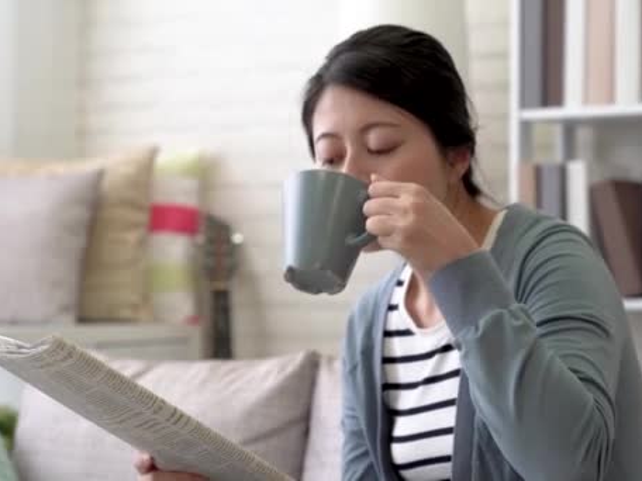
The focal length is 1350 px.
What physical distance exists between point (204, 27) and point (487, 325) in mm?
2642

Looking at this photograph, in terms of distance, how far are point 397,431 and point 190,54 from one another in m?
2.30

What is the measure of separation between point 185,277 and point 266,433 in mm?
1363

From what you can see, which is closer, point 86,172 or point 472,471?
point 472,471

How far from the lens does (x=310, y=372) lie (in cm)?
211

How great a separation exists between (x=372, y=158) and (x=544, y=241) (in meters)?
0.19

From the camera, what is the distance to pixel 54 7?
3.70 m

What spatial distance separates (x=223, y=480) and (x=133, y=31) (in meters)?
2.55

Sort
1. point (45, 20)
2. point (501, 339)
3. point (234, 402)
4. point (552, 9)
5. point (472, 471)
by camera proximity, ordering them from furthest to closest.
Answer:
1. point (45, 20)
2. point (552, 9)
3. point (234, 402)
4. point (472, 471)
5. point (501, 339)

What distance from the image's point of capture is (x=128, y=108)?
146 inches

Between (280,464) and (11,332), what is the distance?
1001 mm

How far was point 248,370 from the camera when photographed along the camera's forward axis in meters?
2.15

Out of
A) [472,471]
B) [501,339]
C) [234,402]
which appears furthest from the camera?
[234,402]

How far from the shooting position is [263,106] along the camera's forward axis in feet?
11.6

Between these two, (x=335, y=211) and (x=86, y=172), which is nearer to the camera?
(x=335, y=211)

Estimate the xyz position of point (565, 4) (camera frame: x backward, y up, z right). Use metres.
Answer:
(-2.80, 0.49, 0.51)

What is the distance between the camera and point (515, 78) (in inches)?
111

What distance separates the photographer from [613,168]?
2.91 meters

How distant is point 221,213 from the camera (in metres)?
3.54

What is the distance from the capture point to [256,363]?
2169mm

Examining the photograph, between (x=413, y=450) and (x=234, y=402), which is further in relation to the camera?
(x=234, y=402)

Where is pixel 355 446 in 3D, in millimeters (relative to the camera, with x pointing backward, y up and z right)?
(-1589, -243, 41)

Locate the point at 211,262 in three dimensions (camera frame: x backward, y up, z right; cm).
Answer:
(-344, -6, -28)
